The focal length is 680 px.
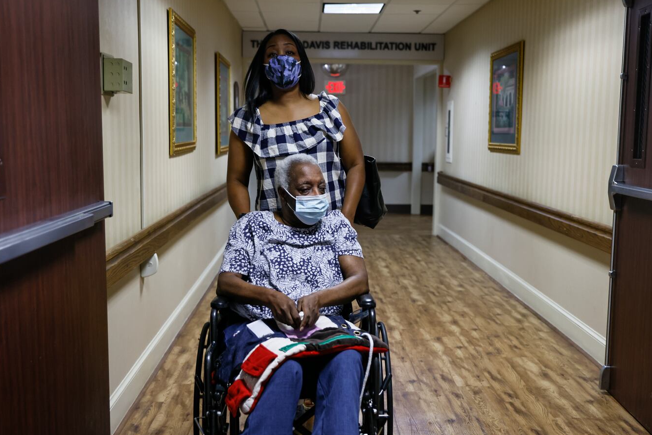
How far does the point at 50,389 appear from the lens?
1563 mm

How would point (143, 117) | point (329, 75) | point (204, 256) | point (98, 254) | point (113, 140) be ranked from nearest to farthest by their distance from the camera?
point (98, 254)
point (113, 140)
point (143, 117)
point (204, 256)
point (329, 75)

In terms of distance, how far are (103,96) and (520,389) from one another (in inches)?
94.0

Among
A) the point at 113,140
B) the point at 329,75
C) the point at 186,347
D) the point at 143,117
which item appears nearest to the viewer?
the point at 113,140

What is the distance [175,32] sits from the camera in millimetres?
4089

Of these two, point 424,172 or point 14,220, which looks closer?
point 14,220

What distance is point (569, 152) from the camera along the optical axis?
4396 mm

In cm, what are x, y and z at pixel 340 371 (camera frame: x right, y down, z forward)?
(4, 44, 194)

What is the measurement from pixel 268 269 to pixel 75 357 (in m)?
0.72

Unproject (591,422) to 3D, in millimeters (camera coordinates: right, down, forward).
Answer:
(1166, 904, 2971)

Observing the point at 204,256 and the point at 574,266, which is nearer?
the point at 574,266

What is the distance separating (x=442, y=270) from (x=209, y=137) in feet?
8.31

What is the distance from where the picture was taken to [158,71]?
12.3 feet

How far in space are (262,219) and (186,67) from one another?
2.50 m

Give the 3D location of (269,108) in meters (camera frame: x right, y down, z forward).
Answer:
(-0.21, -0.42, 2.60)

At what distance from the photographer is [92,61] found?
1826 mm

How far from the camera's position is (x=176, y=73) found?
4.18 m

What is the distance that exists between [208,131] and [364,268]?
3745 mm

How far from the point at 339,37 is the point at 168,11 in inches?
171

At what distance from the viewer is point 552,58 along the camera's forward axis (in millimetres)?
4798

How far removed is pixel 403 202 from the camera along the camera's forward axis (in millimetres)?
11596

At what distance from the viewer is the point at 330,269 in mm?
2326

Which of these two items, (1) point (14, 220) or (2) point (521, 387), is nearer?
(1) point (14, 220)
